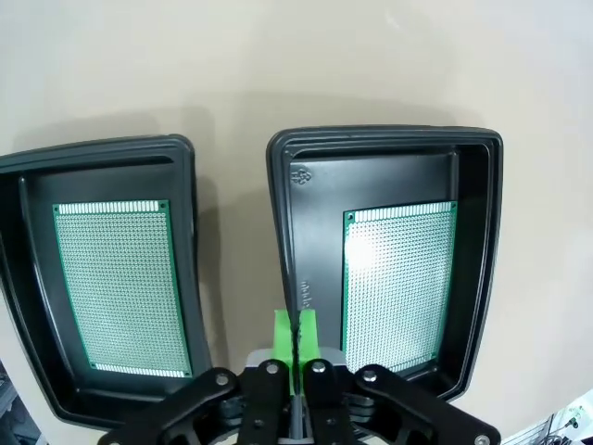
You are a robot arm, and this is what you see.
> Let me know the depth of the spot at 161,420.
roughly 0.08 m
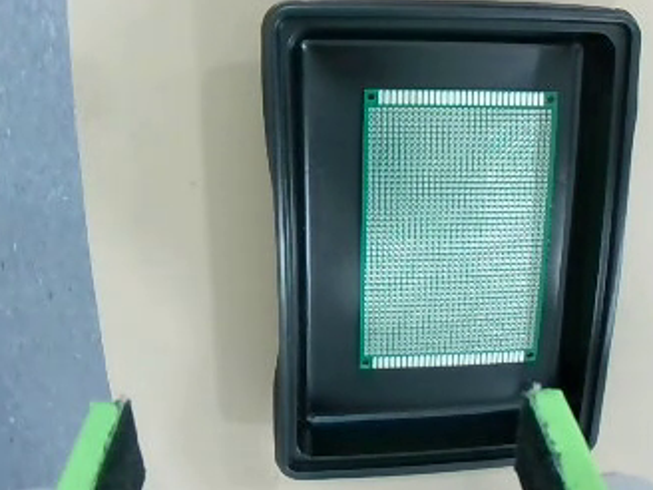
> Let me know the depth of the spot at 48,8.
roughly 1.06 m
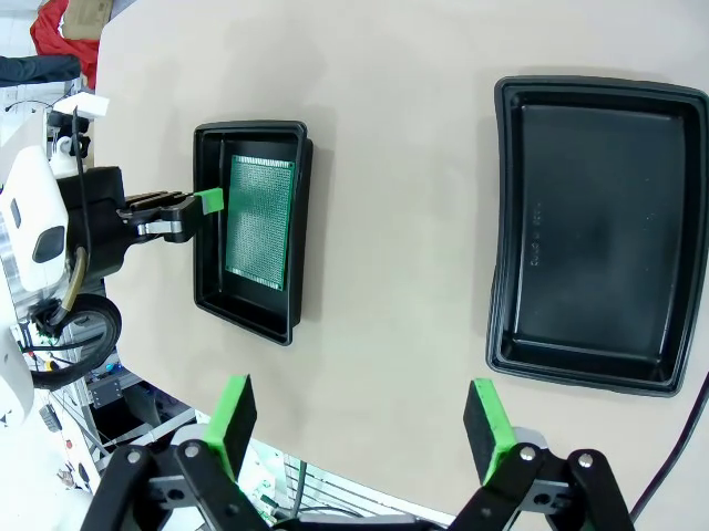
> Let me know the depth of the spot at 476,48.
roughly 0.24 m
